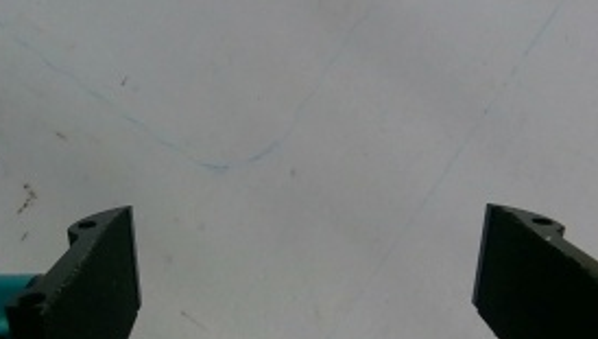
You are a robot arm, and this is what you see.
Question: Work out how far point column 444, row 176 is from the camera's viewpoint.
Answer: 9 in

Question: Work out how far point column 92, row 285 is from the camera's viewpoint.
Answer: 3 in

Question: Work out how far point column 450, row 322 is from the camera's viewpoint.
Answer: 9 in

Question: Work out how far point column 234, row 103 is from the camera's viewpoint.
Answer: 9 in

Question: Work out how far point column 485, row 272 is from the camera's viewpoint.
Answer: 5 in

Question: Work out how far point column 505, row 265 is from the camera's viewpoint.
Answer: 4 in

